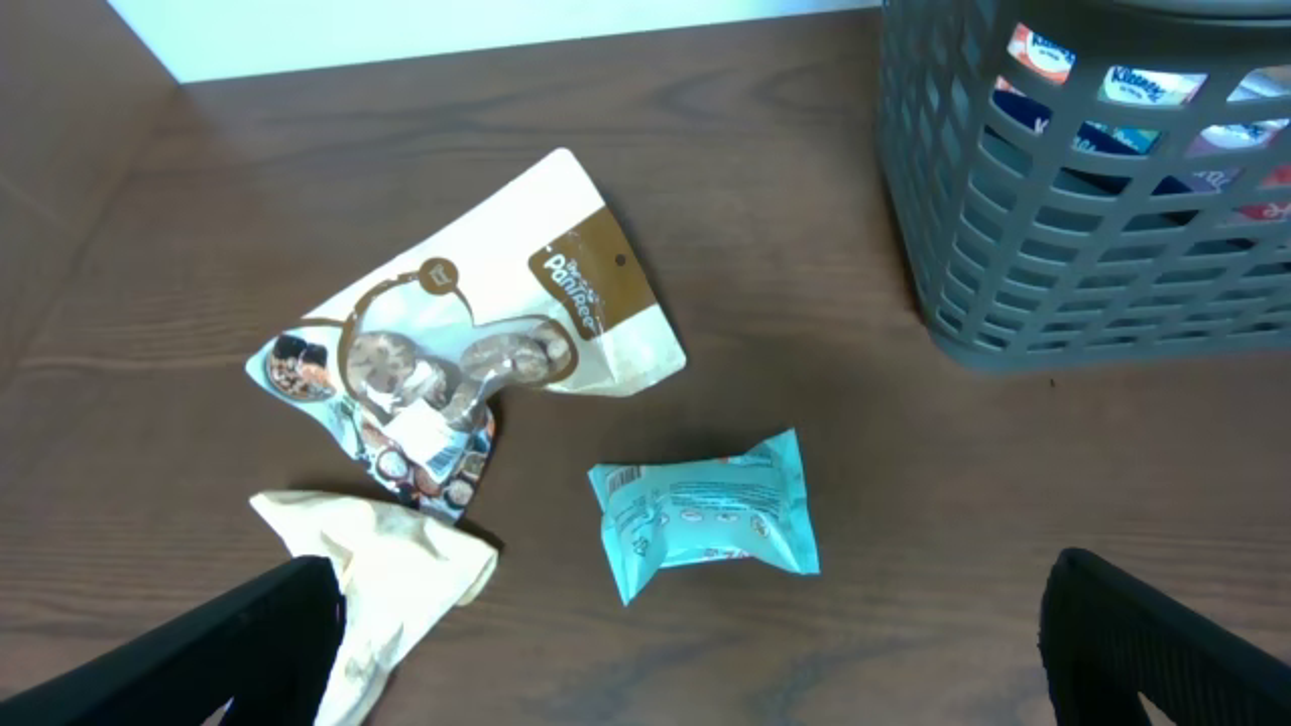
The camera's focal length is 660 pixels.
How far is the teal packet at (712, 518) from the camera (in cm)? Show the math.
Actual size: about 11.0 cm
Edges: (605, 538), (805, 501)
Apparent size = sqrt((805 - 605)^2 + (538 - 501)^2) = 203 px
Distance from the camera = focal length * actual size / apparent size = 660 * 11.0 / 203 = 35.8 cm
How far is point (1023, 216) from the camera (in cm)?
26.3
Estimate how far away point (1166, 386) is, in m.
0.382
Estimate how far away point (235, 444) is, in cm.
46.1
